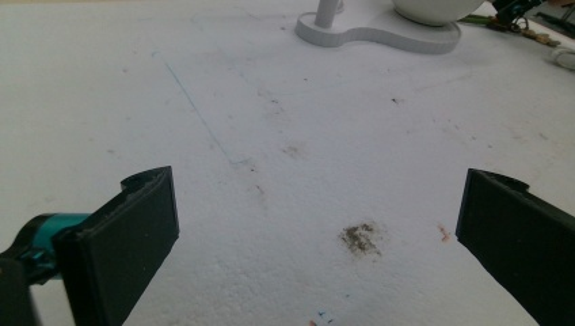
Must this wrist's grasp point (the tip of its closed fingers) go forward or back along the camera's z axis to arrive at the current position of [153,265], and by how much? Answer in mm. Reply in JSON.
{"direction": "back", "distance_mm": 39}

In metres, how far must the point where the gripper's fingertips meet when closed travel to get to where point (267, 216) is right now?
0.06

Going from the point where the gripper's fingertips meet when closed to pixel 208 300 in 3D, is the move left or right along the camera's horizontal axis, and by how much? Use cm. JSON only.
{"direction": "left", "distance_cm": 4.5}

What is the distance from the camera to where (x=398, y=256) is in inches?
6.43

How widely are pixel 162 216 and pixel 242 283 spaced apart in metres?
0.07

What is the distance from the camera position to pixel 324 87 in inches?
10.60

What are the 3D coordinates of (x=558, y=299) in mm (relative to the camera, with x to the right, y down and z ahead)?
(58, 29, 63)

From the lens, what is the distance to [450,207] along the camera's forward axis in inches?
7.71

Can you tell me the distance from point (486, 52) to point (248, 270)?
0.45m

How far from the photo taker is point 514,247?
0.239ft

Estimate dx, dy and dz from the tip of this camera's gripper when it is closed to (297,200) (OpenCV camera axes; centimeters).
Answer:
(-0.4, 1.5, 6.4)

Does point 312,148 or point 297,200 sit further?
point 312,148

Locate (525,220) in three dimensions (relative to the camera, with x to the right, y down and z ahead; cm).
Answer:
(5.7, 1.4, 7.0)

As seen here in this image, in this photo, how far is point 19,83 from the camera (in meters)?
0.20

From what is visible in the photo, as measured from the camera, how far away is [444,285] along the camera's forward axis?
0.512ft

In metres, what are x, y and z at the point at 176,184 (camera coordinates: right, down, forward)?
(-0.064, 0.012, 0.170)

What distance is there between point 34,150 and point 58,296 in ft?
0.34

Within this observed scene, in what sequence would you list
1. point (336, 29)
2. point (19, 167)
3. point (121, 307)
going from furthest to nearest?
point (336, 29)
point (19, 167)
point (121, 307)

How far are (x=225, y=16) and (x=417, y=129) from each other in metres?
0.24

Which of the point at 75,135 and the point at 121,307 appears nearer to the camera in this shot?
the point at 121,307

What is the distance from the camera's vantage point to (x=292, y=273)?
146 millimetres

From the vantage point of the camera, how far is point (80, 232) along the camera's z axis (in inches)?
2.08

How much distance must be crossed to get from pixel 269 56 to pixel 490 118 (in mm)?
224

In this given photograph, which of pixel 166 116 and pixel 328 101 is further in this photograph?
pixel 328 101

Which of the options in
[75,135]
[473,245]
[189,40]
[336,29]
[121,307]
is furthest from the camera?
[336,29]

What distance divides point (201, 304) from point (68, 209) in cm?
8.5

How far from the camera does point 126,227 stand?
0.06 m
